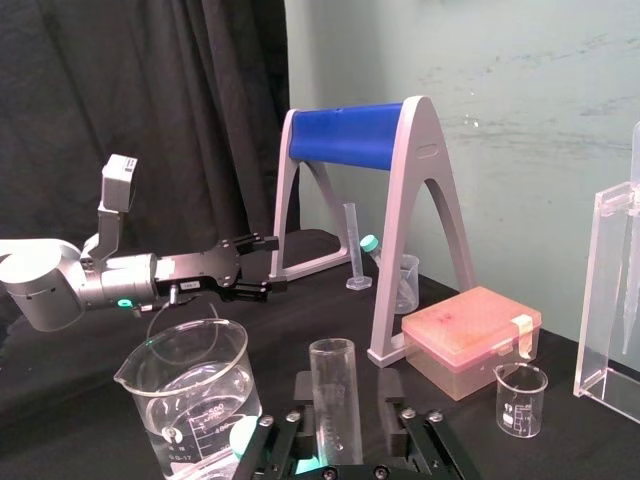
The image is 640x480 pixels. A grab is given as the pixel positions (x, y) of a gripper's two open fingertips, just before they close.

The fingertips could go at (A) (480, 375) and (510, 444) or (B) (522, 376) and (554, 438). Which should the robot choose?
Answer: B

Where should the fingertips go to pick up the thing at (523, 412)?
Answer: [[480, 397], [560, 413]]

